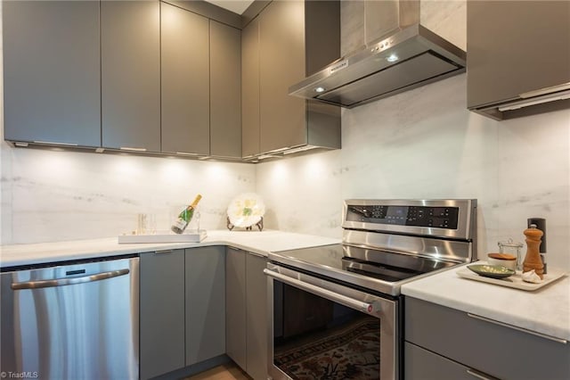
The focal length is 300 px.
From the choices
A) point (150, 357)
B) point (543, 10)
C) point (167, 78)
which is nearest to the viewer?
point (543, 10)

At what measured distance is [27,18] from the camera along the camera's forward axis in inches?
67.2

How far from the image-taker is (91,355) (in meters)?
1.59

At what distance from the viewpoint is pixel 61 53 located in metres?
1.79

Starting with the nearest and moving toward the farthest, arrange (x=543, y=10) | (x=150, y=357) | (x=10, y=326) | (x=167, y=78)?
(x=543, y=10) < (x=10, y=326) < (x=150, y=357) < (x=167, y=78)

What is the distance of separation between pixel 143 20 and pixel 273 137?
119 cm

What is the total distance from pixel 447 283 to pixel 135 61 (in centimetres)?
220

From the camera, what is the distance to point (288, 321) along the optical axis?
4.87ft

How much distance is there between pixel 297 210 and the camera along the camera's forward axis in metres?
2.39

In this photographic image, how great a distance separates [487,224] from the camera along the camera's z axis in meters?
1.34

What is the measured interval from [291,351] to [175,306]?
81cm

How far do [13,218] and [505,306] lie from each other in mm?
2523

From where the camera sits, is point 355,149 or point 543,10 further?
point 355,149

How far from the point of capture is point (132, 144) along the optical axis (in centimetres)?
202

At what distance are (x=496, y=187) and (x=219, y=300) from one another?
66.8 inches

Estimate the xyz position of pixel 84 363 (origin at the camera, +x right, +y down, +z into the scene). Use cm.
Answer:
(-105, 91, 157)

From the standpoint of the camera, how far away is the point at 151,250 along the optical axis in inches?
69.8

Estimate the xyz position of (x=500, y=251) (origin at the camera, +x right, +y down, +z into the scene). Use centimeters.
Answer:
(89, 25, 123)

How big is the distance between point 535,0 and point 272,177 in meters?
1.98

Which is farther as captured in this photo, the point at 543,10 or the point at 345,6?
the point at 345,6

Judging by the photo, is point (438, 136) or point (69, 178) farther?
point (69, 178)

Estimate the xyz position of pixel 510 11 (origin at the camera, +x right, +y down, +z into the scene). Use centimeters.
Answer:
(77, -61, 103)

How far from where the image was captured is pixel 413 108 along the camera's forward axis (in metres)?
1.63
